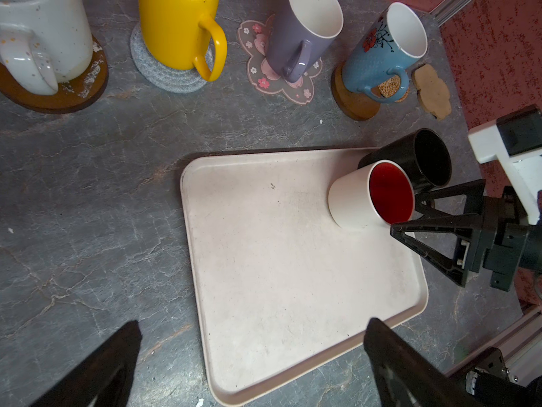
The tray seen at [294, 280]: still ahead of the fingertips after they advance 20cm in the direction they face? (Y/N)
N
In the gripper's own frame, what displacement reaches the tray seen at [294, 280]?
5.8cm to the right, 14.5cm down, 17.3cm forward
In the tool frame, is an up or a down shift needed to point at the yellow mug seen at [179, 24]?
up
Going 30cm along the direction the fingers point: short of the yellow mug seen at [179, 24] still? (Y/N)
N
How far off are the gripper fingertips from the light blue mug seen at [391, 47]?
38.5cm
